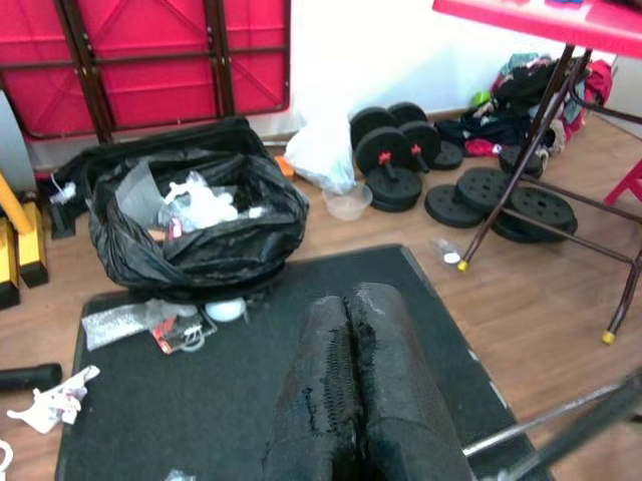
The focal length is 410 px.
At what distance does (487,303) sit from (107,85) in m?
1.189

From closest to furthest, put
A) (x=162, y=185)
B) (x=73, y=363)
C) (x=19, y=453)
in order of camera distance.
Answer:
(x=19, y=453)
(x=73, y=363)
(x=162, y=185)

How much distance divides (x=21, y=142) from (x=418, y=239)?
1.083 meters

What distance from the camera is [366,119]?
1.405 m

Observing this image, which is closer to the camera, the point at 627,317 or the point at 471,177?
the point at 627,317

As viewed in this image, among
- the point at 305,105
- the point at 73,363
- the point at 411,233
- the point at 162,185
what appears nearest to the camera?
the point at 73,363

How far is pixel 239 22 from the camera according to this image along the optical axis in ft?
3.794

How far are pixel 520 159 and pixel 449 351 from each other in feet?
2.236

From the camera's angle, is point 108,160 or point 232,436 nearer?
point 232,436

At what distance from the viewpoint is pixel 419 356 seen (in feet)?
0.227

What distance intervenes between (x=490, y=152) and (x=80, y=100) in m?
1.379

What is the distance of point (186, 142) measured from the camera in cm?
104.9

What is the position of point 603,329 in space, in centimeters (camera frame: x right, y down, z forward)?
(71.3, 23.0, 102.2)

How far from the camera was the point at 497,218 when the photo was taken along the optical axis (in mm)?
1242

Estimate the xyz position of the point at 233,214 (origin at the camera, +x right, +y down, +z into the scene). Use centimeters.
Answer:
(-21.8, -5.8, 100.3)

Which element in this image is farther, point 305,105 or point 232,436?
point 305,105

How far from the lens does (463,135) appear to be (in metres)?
1.577

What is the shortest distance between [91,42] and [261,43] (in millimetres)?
452

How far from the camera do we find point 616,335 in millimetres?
1012

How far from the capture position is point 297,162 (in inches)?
53.09

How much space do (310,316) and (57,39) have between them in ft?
4.133

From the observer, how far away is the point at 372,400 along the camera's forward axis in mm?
62

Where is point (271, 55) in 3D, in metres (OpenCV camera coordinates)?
(-0.155, -0.563, 1.250)
